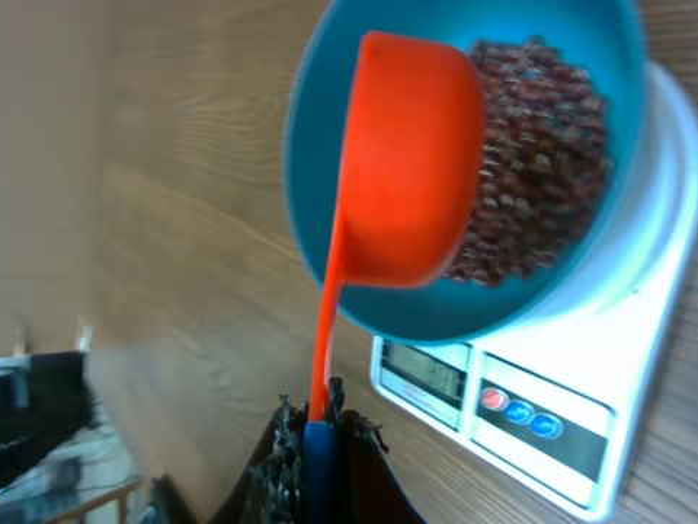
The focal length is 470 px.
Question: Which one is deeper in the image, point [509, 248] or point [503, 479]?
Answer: Point [503, 479].

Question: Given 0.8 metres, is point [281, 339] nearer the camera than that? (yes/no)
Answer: Yes.

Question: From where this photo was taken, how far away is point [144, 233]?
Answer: Roughly 0.680 metres.

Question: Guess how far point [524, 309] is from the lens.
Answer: Roughly 0.154 metres.

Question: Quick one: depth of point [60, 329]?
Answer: Roughly 0.879 metres.

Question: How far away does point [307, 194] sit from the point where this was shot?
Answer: Roughly 0.252 metres.

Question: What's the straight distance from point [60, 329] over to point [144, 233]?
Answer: Roughly 0.365 metres.

